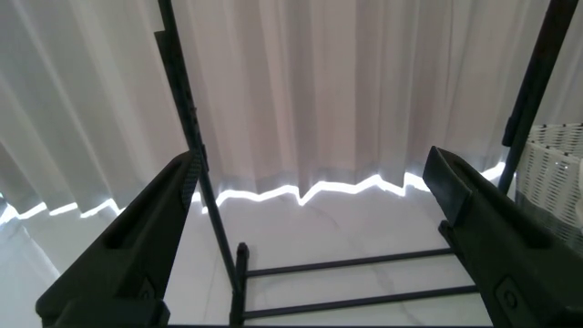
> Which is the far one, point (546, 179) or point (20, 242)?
point (20, 242)
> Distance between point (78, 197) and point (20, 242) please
25.1 cm
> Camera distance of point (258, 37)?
97.1 cm
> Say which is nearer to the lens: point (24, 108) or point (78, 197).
point (24, 108)
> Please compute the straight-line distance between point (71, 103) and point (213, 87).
50.4 cm
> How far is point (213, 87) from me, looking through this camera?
106.2 cm
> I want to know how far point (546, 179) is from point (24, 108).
155.1 cm
